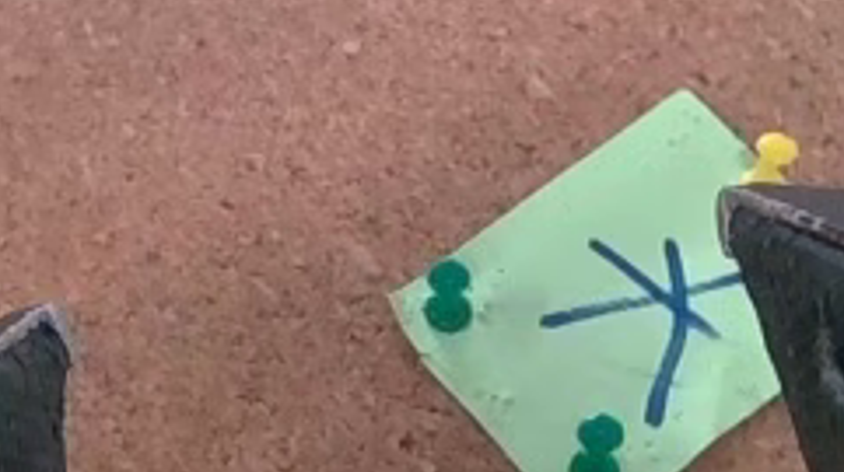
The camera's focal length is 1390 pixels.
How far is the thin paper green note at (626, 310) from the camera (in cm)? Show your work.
Actual size ≈ 5.3 cm
Edge pixels: (539, 192), (717, 434)
Size in the image = √((717 − 539)² + (434 − 192)²) = 300 px
Depth = focal length × actual size ÷ size in the image = 1390 × 5.3 ÷ 300 = 24.6 cm
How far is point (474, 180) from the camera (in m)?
0.252
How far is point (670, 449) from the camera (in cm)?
22.4
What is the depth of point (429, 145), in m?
0.257
